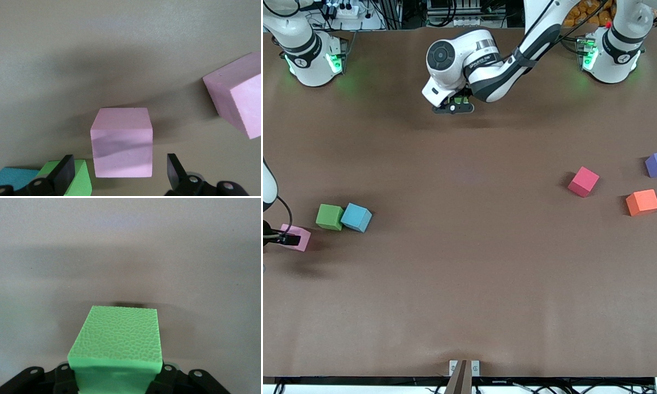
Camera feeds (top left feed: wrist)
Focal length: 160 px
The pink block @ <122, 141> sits 18 mm from the gripper's fingertips.
